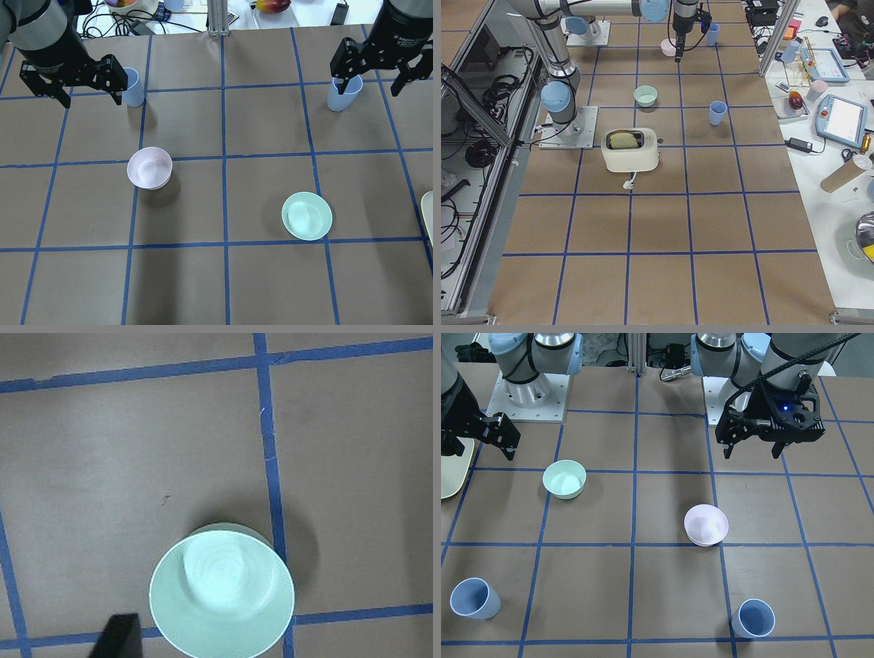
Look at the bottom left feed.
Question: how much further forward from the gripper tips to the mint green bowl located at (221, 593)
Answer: 0.325 metres.

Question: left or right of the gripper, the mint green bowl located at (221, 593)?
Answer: Left.

